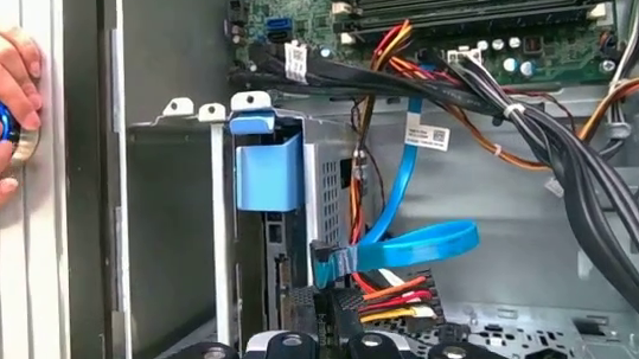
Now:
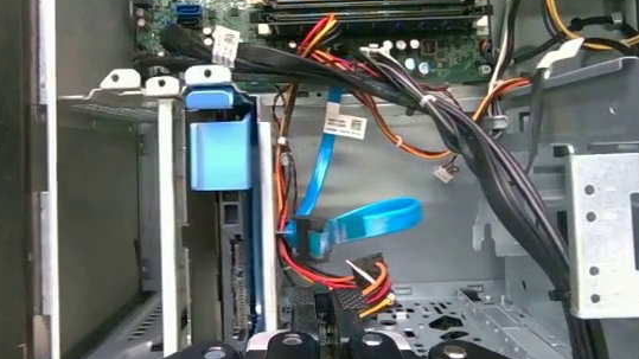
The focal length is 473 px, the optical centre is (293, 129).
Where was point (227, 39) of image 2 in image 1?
[295, 56]
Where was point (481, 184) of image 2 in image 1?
[567, 206]
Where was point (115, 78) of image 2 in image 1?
[174, 106]
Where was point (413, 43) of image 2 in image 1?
[512, 41]
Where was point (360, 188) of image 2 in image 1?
[458, 200]
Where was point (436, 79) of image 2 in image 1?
[545, 80]
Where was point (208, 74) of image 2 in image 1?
[250, 100]
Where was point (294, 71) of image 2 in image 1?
[365, 84]
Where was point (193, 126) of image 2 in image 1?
[238, 149]
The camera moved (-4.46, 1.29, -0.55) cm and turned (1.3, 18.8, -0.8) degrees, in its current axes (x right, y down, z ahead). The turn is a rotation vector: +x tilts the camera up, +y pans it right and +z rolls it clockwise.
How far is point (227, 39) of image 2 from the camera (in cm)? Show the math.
Same point in image 1: (295, 56)
Lens distortion: small
With the camera's turn undone = (295, 56) rotated by (-1.3, -18.8, 0.8) degrees = (136, 62)
Parallax in x = 136 - 227 = -91 px
Pixels from centre = 136 - 293 = -157 px
Depth = (focal length × move right - pixels from centre × move ahead) / parallax = (473 × (-4.46) - (-157) × (-0.55)) / (-91) = (-2109.58 - 86.35) / (-91) = -2195.93 / (-91) = 24.1 cm
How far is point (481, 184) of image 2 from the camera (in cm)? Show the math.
Same point in image 1: (567, 206)
Lens distortion: small
With the camera's turn undone = (567, 206) rotated by (-1.3, -18.8, 0.8) degrees = (387, 210)
Parallax in x = 387 - 481 = -94 px
Pixels from centre = 387 - 293 = 94 px
Depth = (focal length × move right - pixels from centre × move ahead) / parallax = (473 × (-4.46) - 94 × (-0.55)) / (-94) = (-2109.58 - (-51.7)) / (-94) = -2057.88 / (-94) = 21.9 cm
